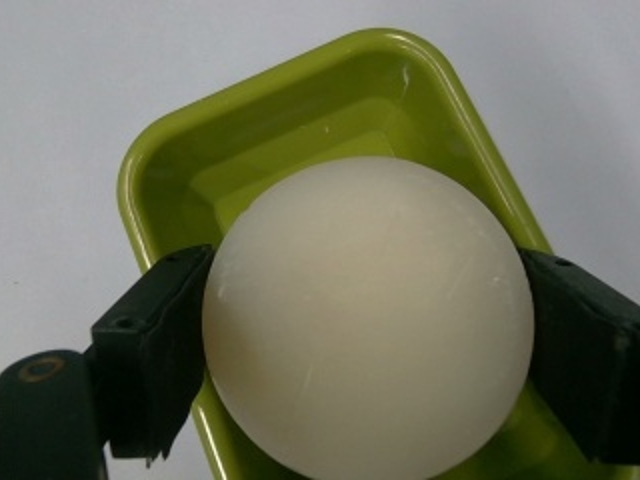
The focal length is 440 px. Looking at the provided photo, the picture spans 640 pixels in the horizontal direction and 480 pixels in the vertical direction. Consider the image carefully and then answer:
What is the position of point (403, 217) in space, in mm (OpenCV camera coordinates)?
(14, -4, 72)

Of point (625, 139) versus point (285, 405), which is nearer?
point (285, 405)

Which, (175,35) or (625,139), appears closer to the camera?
(625,139)

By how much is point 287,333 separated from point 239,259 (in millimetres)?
15

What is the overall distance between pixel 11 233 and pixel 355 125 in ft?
0.41

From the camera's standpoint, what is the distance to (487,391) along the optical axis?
72mm

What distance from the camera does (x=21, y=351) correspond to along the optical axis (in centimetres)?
14.3

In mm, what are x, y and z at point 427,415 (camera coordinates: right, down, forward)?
(17, 28, 71)

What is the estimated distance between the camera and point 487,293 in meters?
0.07

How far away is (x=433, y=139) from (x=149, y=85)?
0.344 ft

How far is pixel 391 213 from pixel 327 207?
0.01 meters

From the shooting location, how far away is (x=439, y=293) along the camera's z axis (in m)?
0.07

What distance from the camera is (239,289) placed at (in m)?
0.07

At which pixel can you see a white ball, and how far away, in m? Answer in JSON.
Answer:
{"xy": [367, 317], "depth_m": 0.070}

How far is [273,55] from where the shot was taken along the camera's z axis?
15.4cm

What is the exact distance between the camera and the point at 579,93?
0.14 meters

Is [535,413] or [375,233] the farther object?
[535,413]

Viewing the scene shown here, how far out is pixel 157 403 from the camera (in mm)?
66
